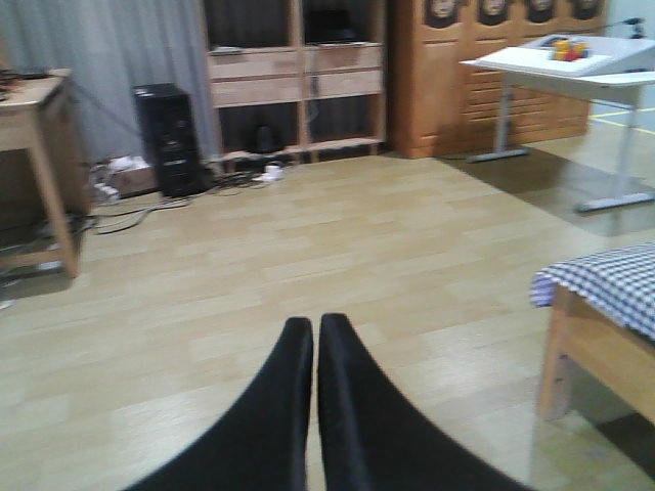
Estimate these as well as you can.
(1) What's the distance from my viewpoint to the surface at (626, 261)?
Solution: approximately 104.5 centimeters
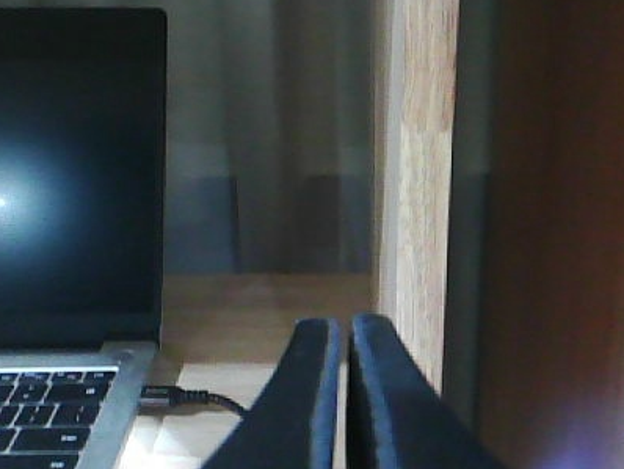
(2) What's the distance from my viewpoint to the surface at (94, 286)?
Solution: approximately 50.3 centimeters
